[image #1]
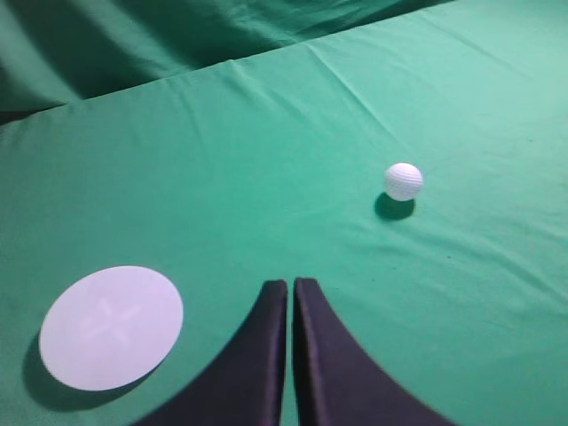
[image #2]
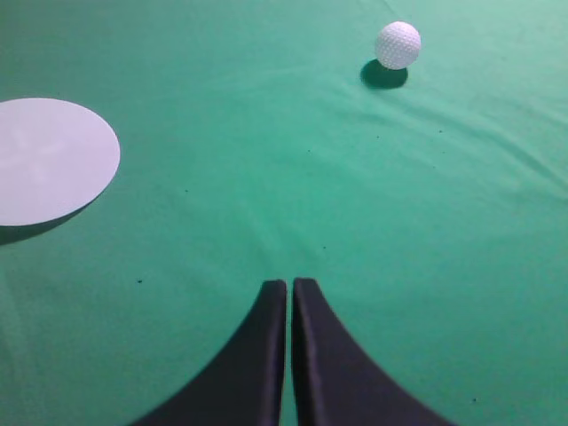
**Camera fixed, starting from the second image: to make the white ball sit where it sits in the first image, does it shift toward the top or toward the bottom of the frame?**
toward the bottom

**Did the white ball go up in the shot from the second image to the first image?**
no

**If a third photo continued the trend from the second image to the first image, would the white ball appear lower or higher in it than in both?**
lower

